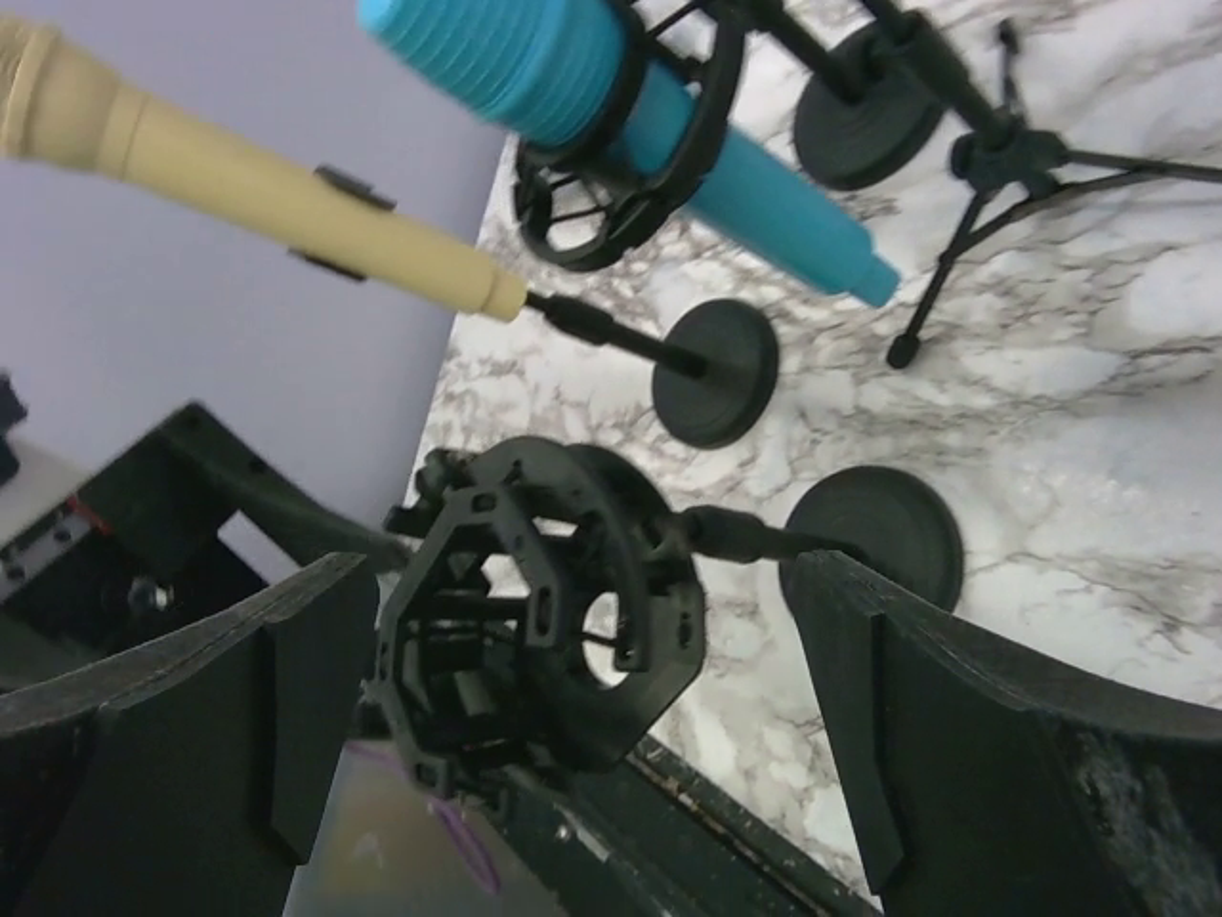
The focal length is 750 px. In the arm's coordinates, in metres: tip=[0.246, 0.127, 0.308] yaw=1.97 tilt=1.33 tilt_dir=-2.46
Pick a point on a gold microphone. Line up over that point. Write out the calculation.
Gold microphone: at (69, 113)
Going straight down, the gripper lands at: (1092, 642)
Gap right in the image ~ -0.167 m
Gap up in the image ~ 0.171 m
Image right, in the arm's axes = (cos(yaw), sin(yaw)) = (cos(1.97), sin(1.97)) = (-0.389, 0.921)
Image up, in the arm's axes = (-sin(yaw), cos(yaw)) = (-0.921, -0.389)
Move = gap right * image right + gap up * image up = -0.167 * (-0.389, 0.921) + 0.171 * (-0.921, -0.389) = (-0.093, -0.220) m
New position = tip + move = (0.246, 0.127) + (-0.093, -0.220) = (0.153, -0.093) m
Distance to move = sqrt((-0.093)**2 + (-0.220)**2) = 0.239 m
Lined up to begin with (within 0.02 m)? 0.239 >= 0.02, so no
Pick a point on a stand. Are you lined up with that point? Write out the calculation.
Stand: at (718, 358)
Going straight down, the gripper lands at: (1092, 642)
Gap right in the image ~ -0.190 m
Gap up in the image ~ 0.207 m
Image right, in the arm's axes = (cos(yaw), sin(yaw)) = (cos(1.97), sin(1.97)) = (-0.389, 0.921)
Image up, in the arm's axes = (-sin(yaw), cos(yaw)) = (-0.921, -0.389)
Move = gap right * image right + gap up * image up = -0.190 * (-0.389, 0.921) + 0.207 * (-0.921, -0.389) = (-0.117, -0.256) m
New position = tip + move = (0.246, 0.127) + (-0.117, -0.256) = (0.129, -0.129) m
Distance to move = sqrt((-0.117)**2 + (-0.256)**2) = 0.281 m
Lined up (within 0.02 m)? 0.281 >= 0.02, so no
